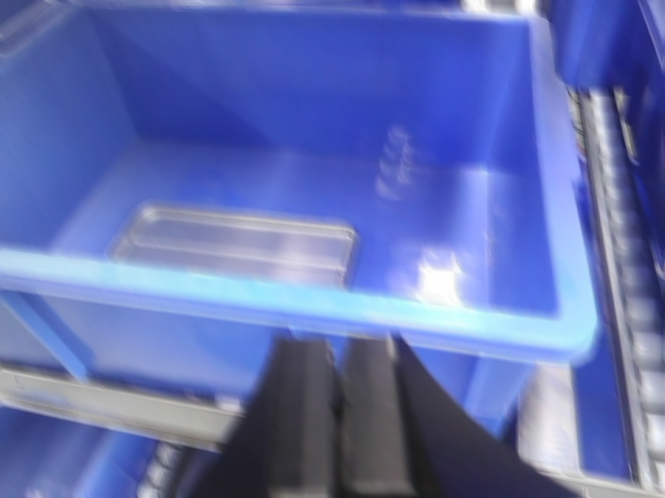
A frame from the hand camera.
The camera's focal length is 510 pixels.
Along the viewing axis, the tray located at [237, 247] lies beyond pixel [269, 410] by 42.0 cm.
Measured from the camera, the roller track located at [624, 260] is 48.0 cm away.
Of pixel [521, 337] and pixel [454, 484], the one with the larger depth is pixel [521, 337].
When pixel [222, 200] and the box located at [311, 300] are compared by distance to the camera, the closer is the box located at [311, 300].
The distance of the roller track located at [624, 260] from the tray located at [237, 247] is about 36.9 cm.
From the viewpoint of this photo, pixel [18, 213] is 47.5 cm away.
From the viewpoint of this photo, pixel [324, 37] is 50.0 cm away.
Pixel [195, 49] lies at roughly 54.1 cm from the camera.
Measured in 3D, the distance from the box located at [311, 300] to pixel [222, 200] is 32.8 cm.
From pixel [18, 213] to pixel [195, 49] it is 23.9 cm.
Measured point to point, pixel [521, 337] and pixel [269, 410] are 17.7 cm apart.
